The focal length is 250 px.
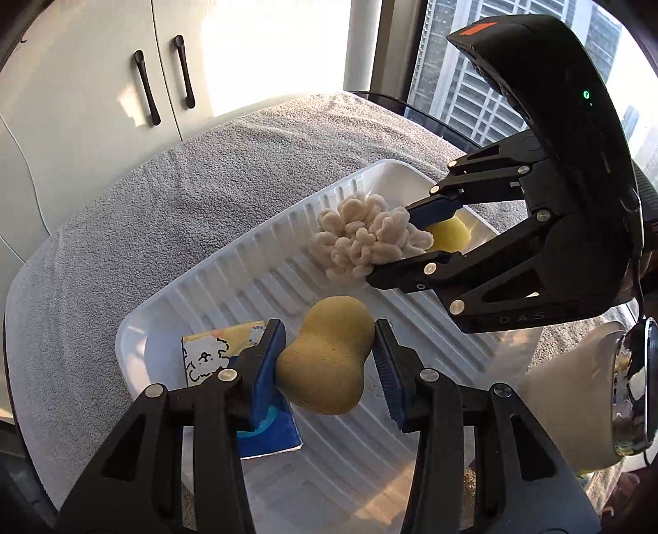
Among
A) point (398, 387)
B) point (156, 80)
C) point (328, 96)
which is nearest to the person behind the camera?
point (398, 387)

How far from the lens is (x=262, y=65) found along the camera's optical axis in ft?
1.108

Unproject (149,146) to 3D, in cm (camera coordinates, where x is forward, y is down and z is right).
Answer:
(30.0, -18.6, -28.3)

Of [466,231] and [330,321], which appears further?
[466,231]

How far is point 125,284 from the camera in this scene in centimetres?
16.5

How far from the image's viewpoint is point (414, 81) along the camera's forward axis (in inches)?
21.15

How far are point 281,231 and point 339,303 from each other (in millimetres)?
83

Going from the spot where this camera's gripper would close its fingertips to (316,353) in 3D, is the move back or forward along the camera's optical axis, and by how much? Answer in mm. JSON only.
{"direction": "back", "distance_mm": 40}

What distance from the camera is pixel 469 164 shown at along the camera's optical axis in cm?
14.0

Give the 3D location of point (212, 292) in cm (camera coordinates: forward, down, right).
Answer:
(15.5, 1.9, -7.5)

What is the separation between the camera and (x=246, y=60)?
31.0cm

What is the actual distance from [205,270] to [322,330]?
90 mm

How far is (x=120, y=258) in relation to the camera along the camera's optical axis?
0.177 m

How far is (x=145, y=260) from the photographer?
0.179m

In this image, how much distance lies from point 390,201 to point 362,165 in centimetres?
5.6

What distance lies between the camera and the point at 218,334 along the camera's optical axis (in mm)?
128

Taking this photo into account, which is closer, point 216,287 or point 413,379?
point 413,379

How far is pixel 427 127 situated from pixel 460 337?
1.153 ft

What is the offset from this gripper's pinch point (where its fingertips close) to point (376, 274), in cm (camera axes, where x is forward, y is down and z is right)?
(1.7, -2.8, 2.9)

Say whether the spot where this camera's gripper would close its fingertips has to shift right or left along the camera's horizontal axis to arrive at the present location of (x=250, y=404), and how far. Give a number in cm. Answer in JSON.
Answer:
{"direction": "left", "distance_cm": 2.3}

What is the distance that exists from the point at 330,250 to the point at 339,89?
1.750 ft

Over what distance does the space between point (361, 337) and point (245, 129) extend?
302mm

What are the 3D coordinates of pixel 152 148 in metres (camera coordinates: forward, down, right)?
(0.307, -0.183, -0.280)

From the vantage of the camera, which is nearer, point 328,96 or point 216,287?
point 216,287

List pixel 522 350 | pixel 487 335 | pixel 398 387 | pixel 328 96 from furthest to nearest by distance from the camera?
1. pixel 328 96
2. pixel 487 335
3. pixel 522 350
4. pixel 398 387

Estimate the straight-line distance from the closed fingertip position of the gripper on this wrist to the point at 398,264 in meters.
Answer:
0.053

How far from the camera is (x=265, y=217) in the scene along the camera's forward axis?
0.688 feet
